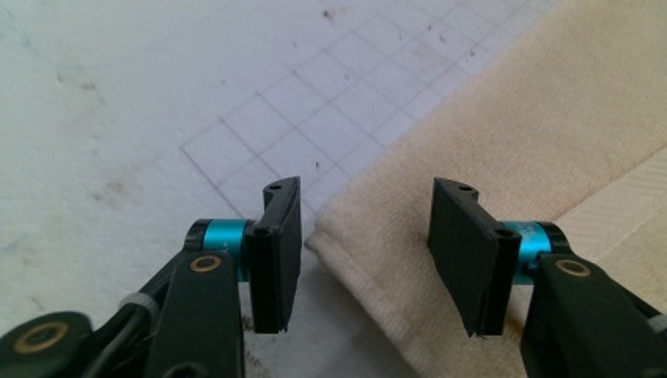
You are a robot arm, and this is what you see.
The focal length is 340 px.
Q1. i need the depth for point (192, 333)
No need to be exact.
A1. ~5 cm

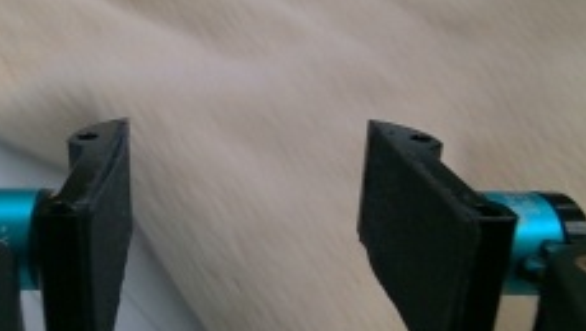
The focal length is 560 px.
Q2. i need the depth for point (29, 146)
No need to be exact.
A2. ~18 cm

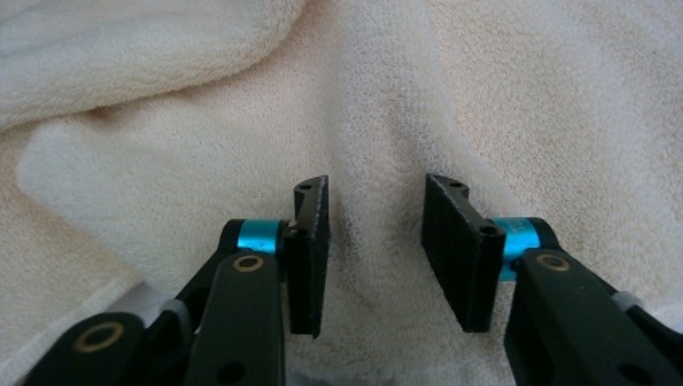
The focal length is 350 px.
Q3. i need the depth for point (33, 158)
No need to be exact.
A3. ~11 cm

